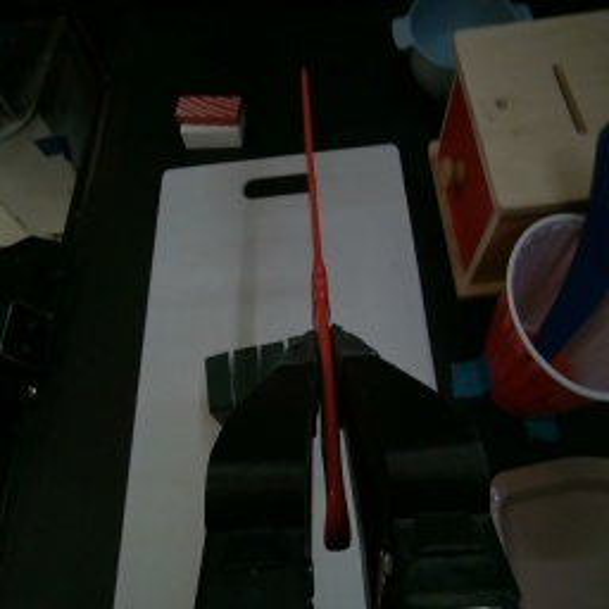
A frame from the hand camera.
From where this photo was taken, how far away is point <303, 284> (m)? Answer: 0.378 m.
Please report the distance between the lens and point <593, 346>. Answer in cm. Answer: 27.5 cm.
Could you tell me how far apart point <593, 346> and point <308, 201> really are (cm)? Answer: 27.7 cm.
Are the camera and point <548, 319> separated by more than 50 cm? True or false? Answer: False.
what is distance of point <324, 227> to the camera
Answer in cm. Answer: 40.1 cm.
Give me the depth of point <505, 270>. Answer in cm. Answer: 33.2 cm.
